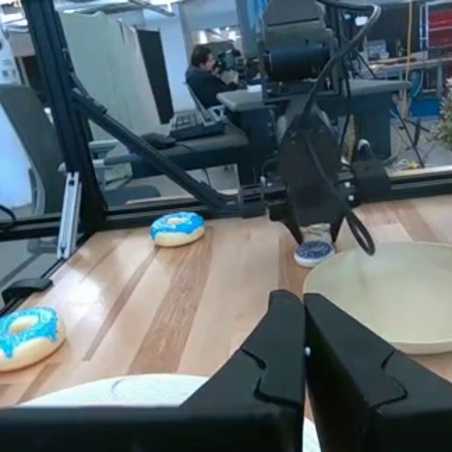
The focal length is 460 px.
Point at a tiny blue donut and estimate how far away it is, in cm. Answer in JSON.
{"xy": [177, 229], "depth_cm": 67.3}
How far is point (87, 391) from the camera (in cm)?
38.1
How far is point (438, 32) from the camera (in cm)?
364.3
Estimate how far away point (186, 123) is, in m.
1.252
